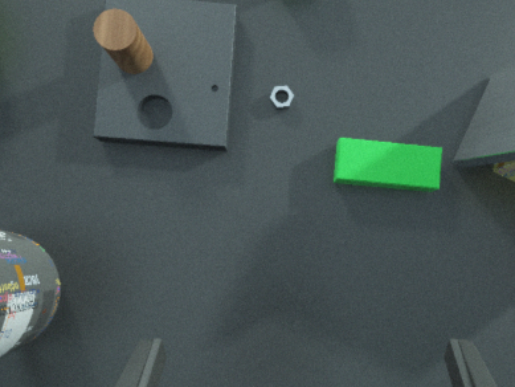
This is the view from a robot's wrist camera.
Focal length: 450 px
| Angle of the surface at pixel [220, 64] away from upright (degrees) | 90 |
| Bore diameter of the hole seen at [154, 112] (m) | 0.021 |
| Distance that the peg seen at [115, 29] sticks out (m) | 0.032 |
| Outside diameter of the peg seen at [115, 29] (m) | 0.022 |
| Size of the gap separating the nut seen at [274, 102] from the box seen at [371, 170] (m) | 0.038 |
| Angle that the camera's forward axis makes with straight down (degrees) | 8 |
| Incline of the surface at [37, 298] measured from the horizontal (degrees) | 86 |
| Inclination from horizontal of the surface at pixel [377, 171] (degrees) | 0 |
